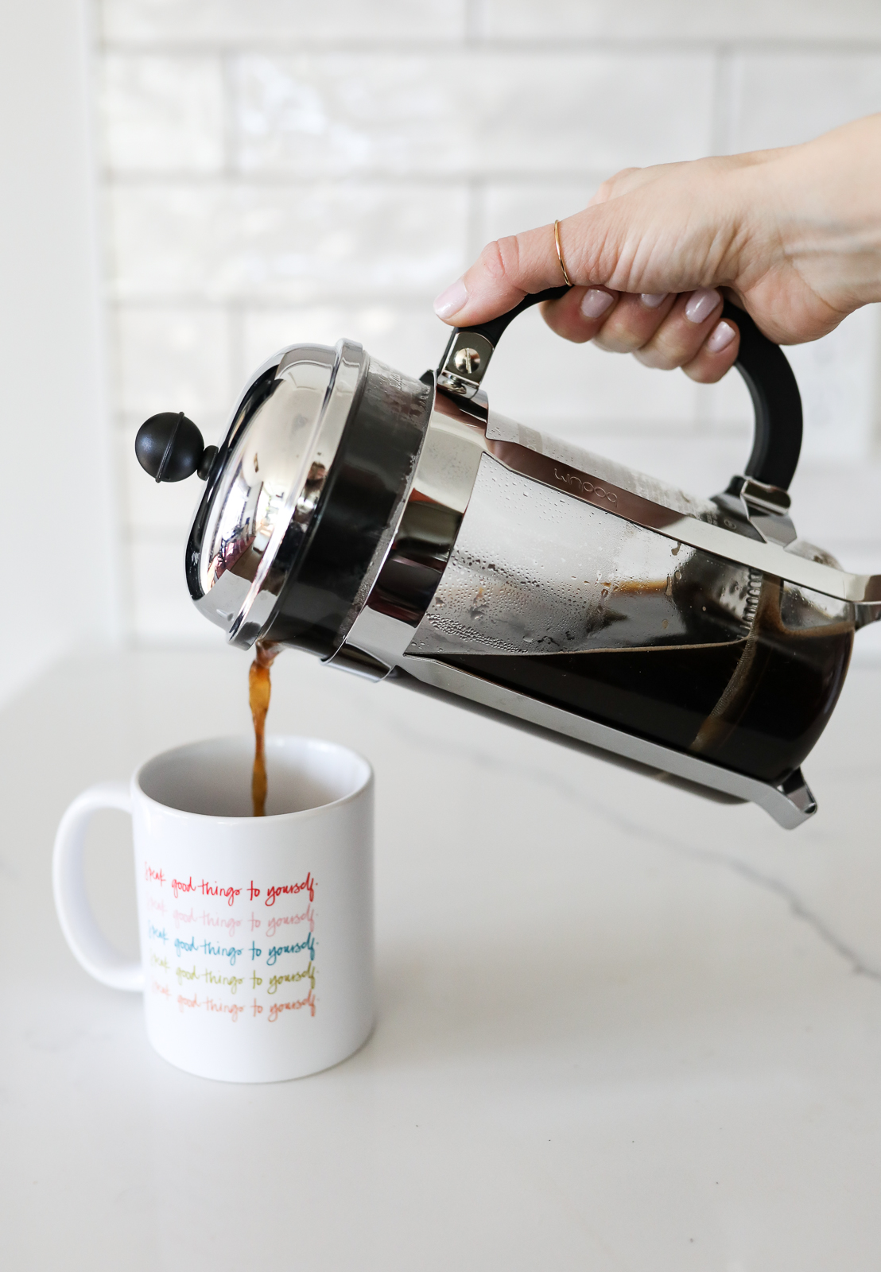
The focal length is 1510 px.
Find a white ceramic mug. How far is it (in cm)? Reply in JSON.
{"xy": [239, 906], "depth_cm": 49.4}
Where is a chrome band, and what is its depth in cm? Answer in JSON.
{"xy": [300, 490], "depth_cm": 46.1}
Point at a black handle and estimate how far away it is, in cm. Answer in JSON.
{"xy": [749, 364], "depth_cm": 57.5}
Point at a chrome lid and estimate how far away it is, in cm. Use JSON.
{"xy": [269, 482], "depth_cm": 46.5}
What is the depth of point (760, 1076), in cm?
52.4
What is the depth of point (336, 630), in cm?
48.4
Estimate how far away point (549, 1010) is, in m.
0.557
